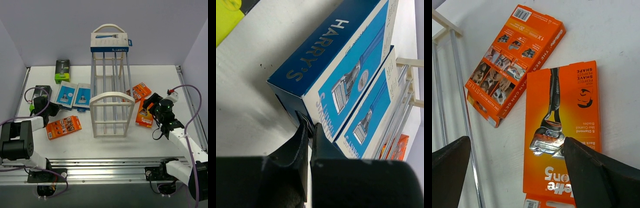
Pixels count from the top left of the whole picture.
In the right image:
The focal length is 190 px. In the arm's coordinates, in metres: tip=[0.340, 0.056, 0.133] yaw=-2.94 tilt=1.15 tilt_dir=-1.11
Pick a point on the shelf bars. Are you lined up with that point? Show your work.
Shelf bars: at (462, 95)
Spot straight below the gripper: (558, 144)
Offset right in the image ~ -0.172 m
Offset up in the image ~ 0.090 m
Image right, in the arm's axes = (cos(yaw), sin(yaw)) = (cos(-2.94), sin(-2.94)) = (-0.980, -0.200)
Image up, in the arm's axes = (-sin(yaw), cos(yaw)) = (0.200, -0.980)
Move = offset right * image right + offset up * image up = -0.172 * (-0.980, -0.200) + 0.090 * (0.200, -0.980) = (0.187, -0.054) m
Goal = tip + move = (0.340, 0.056) + (0.187, -0.054) = (0.527, 0.002) m
Length of the move = sqrt(0.187**2 + (-0.054)**2) = 0.195 m
Lined up (within 0.02 m)? 0.195 >= 0.02, so no
